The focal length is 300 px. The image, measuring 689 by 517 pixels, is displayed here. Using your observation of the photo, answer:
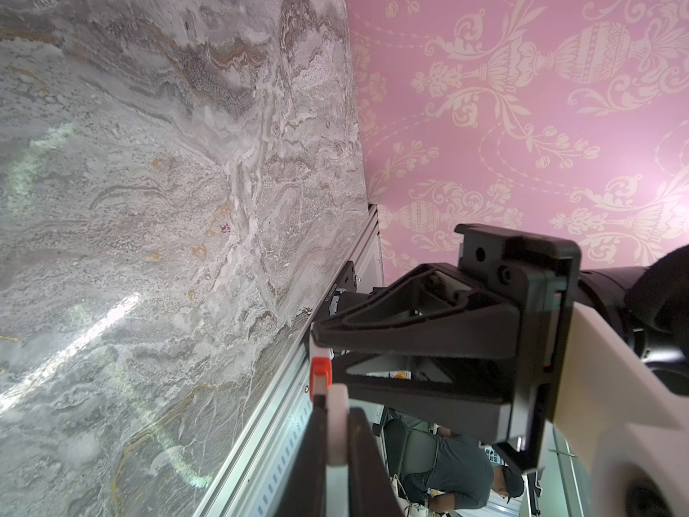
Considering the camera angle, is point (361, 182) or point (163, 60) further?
point (361, 182)

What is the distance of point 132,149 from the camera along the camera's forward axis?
0.656ft

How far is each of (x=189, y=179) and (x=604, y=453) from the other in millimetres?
277

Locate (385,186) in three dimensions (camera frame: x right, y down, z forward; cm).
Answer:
(9.7, -16.4, 72.7)

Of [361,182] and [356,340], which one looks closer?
[356,340]

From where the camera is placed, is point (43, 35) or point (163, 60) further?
point (163, 60)

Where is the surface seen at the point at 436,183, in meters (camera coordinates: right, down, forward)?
(0.208, -0.159, 0.684)

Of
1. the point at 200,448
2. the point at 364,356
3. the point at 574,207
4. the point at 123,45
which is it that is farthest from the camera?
the point at 574,207

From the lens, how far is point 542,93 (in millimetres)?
541

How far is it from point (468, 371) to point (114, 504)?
0.25 metres

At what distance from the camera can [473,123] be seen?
23.63 inches

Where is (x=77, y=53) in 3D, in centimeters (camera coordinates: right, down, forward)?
(-15.4, -11.0, 16.8)

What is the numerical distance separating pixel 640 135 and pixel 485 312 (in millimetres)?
640

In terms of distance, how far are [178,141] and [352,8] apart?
512mm

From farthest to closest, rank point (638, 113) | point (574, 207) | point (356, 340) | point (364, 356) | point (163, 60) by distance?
1. point (574, 207)
2. point (638, 113)
3. point (163, 60)
4. point (364, 356)
5. point (356, 340)

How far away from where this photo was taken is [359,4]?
56.0 centimetres

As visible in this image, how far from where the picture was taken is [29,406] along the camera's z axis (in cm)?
16.0

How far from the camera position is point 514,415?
136 millimetres

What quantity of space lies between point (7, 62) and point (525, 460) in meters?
0.31

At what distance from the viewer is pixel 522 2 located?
49.0 centimetres

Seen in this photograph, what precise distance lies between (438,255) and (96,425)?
0.71 metres

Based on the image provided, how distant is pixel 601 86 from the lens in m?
0.51

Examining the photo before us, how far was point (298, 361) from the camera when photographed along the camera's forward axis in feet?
1.43
